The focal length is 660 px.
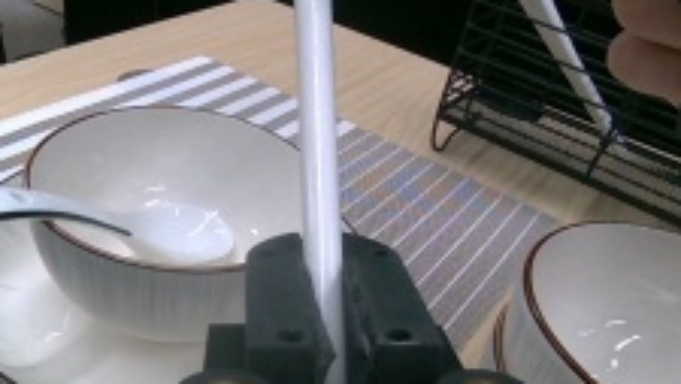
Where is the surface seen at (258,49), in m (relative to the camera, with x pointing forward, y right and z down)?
(0.573, -0.072, -0.122)

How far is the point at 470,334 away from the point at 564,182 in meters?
0.196

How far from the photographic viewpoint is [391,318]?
0.082 meters

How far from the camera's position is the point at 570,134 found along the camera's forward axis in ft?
1.670

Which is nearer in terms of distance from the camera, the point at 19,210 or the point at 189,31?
the point at 19,210

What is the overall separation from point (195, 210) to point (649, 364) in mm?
192

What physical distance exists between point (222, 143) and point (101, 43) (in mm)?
275

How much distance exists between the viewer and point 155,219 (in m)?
0.275

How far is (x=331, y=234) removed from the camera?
9.6 centimetres

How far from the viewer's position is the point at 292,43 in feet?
1.957

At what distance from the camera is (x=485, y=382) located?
2.94 inches

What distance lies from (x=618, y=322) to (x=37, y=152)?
9.06 inches

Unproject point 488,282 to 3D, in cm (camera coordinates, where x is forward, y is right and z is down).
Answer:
(36.5, 7.9, 5.0)

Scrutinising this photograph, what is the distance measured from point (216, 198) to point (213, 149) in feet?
0.073

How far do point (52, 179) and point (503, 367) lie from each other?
18.0cm

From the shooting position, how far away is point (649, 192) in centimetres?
47.1

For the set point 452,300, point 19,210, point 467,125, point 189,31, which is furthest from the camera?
point 189,31

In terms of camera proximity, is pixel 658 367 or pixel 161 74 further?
pixel 161 74

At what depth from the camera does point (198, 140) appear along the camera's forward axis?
0.297 metres

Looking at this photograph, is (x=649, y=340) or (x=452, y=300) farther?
(x=452, y=300)

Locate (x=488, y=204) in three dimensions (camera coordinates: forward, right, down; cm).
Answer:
(43.8, 9.3, 0.9)

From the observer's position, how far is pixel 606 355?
25.5 centimetres

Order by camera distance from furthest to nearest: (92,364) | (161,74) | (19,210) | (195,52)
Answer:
(195,52) → (161,74) → (92,364) → (19,210)
